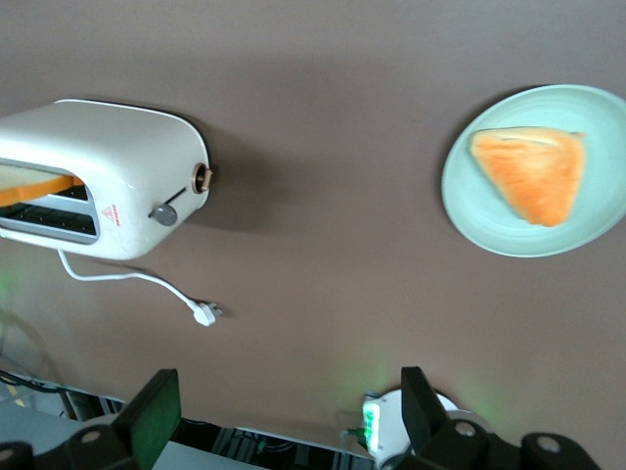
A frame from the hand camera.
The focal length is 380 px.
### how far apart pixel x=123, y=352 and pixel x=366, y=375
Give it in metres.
0.487

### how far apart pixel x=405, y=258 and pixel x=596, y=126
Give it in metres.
0.259

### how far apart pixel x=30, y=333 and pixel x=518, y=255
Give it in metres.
0.932

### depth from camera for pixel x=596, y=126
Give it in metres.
0.388

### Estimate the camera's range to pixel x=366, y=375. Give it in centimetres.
64.9

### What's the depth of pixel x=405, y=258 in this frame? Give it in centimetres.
52.0

